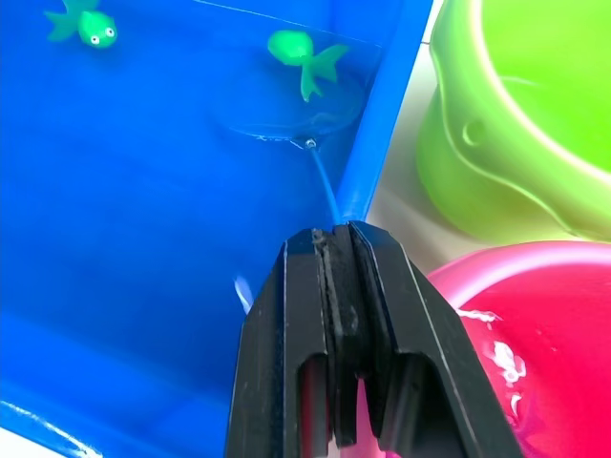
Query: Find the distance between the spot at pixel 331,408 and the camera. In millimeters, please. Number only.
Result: 62
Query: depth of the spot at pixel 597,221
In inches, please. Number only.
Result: 4.1
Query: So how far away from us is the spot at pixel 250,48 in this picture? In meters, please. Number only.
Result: 0.196
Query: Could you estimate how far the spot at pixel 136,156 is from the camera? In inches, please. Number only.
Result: 7.3
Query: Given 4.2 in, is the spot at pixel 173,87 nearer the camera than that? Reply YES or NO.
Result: NO
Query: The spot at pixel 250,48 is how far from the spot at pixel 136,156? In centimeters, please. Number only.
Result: 8.1
